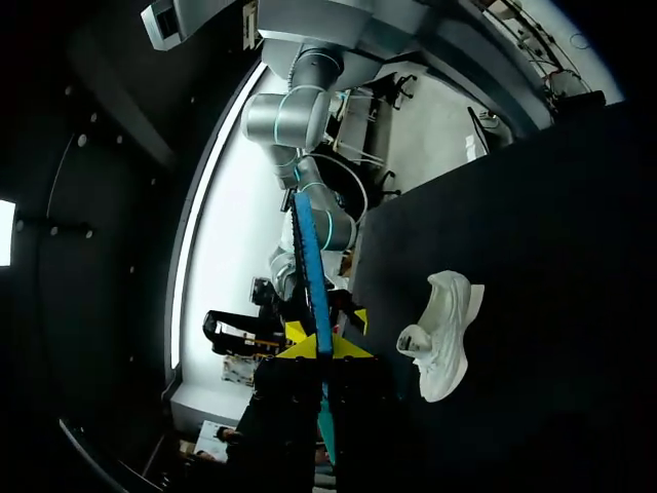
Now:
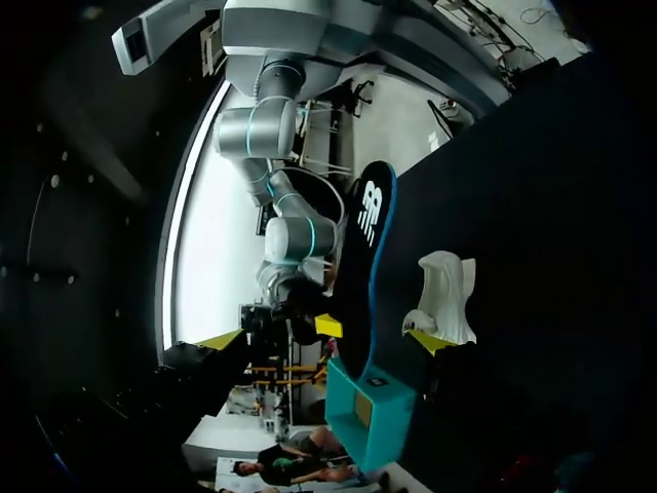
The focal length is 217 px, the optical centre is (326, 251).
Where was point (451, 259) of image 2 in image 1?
[460, 281]
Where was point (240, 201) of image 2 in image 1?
[268, 179]
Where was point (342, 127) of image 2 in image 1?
[380, 117]
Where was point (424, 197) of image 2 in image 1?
[448, 209]
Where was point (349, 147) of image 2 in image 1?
[385, 138]
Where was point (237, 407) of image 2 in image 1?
[233, 375]
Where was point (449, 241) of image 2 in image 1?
[464, 261]
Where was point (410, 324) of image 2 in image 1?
[406, 337]
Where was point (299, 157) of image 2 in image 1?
[333, 141]
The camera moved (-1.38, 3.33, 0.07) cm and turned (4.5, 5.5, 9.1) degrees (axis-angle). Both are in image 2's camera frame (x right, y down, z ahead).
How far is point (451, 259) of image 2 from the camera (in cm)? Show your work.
Match in image 1: (460, 281)
Lens distortion: too large to triangulate
Estimated depth: about 37.5 cm
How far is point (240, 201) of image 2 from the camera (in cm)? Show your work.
Match in image 1: (268, 179)
Lens distortion: too large to triangulate
Estimated depth: about 319.5 cm
